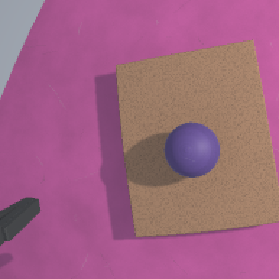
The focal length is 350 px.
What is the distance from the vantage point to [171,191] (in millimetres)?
271

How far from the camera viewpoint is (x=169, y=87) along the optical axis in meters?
0.274

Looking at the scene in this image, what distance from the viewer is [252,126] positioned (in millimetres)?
252

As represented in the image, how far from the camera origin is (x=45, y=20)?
0.346m

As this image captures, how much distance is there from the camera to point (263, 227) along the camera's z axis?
267 millimetres

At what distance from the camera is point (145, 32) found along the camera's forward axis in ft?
1.007
